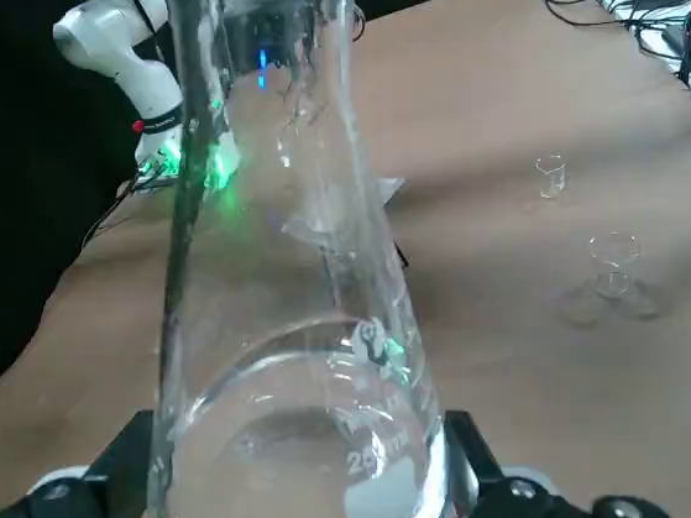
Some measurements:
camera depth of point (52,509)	3.7 in
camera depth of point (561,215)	25.8 in
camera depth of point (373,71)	48.4 in
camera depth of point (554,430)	18.1 in
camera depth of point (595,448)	17.3 in
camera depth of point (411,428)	6.0 in
